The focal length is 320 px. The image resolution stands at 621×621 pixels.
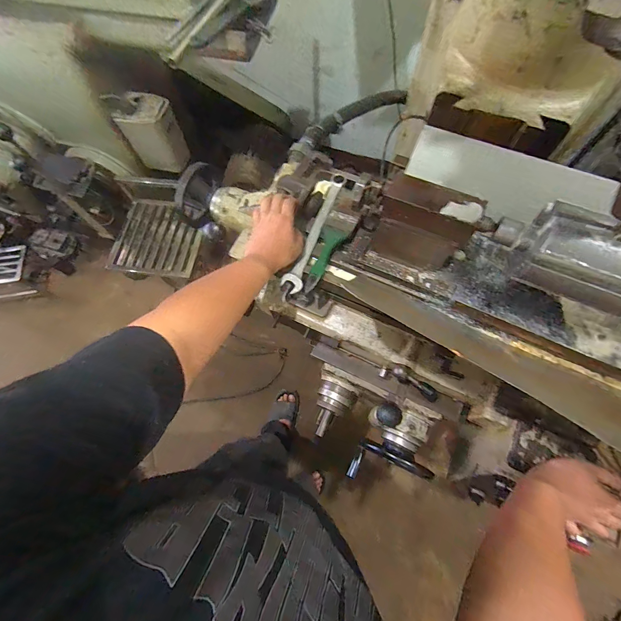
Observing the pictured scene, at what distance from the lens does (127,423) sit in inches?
9.70

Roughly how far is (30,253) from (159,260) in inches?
53.39

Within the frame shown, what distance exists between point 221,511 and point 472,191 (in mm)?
683

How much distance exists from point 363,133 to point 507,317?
1.705 meters

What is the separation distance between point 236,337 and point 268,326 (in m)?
0.168

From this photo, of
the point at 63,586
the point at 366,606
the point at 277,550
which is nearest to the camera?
the point at 63,586

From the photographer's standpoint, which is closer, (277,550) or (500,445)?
(277,550)

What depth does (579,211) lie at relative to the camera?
44.4 cm

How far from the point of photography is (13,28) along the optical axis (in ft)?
2.841

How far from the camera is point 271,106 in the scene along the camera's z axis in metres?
1.780

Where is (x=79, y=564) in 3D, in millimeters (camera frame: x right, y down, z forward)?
(-121, 132, 163)

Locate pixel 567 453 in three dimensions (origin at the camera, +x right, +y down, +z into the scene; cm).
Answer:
(41.9, 23.5, 53.8)

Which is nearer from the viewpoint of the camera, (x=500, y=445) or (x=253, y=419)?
(x=500, y=445)

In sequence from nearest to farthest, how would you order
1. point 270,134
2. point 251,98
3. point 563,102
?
point 563,102 < point 251,98 < point 270,134

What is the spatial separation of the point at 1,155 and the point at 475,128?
4.922 ft

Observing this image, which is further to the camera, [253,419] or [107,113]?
[253,419]

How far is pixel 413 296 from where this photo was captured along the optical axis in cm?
59.3

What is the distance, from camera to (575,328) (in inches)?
21.84

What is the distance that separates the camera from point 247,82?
1.633m

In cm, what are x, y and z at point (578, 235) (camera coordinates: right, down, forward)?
(33.9, -9.5, 42.1)

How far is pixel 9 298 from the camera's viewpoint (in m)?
2.037

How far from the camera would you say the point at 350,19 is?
1.429m

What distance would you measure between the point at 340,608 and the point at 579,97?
978 millimetres
